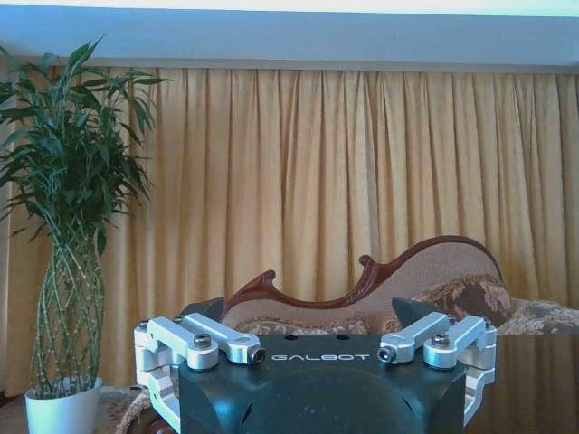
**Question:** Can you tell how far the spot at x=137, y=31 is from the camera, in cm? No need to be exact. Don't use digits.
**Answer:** two hundred four centimetres

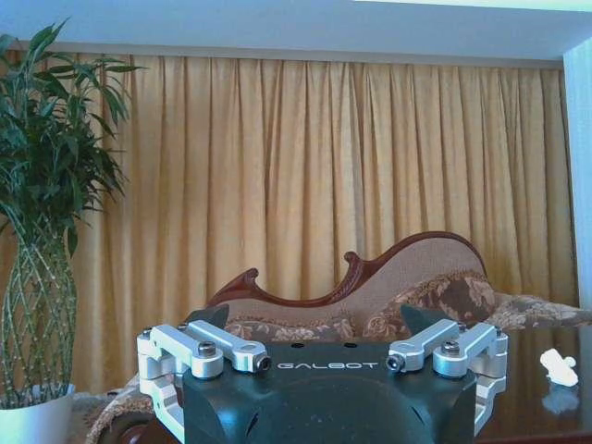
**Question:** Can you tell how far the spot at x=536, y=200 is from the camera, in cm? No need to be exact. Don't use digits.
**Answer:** two hundred eighty-two centimetres

